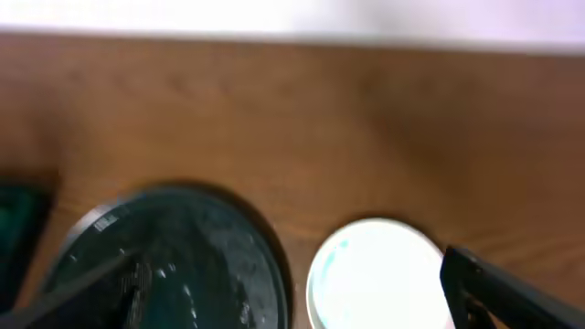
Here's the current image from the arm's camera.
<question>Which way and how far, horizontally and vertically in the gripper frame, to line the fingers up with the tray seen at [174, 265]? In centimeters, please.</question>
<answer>left 16.9, then down 24.0</answer>
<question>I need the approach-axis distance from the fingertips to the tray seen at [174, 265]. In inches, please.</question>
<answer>10.0</answer>
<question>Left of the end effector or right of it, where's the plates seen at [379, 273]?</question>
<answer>right</answer>
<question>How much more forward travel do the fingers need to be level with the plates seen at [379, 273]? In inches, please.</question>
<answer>9.0</answer>
